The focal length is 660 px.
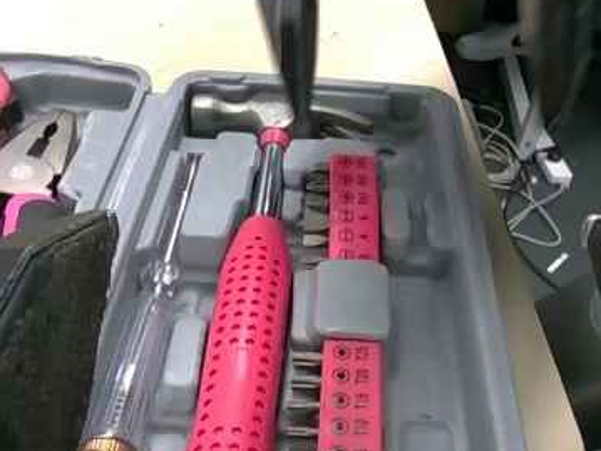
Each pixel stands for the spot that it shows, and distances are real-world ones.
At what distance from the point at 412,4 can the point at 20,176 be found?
267mm

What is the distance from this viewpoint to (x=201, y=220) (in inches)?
8.63

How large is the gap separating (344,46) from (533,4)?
179 mm

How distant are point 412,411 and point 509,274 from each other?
0.246 feet

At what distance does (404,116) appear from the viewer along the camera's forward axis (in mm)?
278

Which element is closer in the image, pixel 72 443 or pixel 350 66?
pixel 72 443

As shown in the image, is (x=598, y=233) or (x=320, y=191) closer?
(x=598, y=233)

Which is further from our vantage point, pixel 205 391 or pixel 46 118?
pixel 46 118

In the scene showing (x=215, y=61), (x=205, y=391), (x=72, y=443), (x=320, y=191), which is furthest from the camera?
(x=215, y=61)

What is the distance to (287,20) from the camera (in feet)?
0.65

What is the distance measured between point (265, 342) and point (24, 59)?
7.05 inches

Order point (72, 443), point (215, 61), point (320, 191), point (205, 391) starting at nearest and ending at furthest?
point (72, 443), point (205, 391), point (320, 191), point (215, 61)

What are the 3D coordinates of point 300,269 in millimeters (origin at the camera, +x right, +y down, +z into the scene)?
(0, 14, 215)

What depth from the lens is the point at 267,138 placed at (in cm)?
25.5

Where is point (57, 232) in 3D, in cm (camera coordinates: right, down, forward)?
(-3.0, 0.1, 8.3)

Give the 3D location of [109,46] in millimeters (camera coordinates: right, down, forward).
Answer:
(-98, -92, 348)

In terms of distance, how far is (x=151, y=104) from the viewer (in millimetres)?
268

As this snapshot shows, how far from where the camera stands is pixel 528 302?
0.726 feet

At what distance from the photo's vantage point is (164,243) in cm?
21.6

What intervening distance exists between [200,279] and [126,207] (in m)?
0.03

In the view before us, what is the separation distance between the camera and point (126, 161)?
0.24m

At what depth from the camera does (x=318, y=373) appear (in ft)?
0.60

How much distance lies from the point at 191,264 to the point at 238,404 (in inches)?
2.55
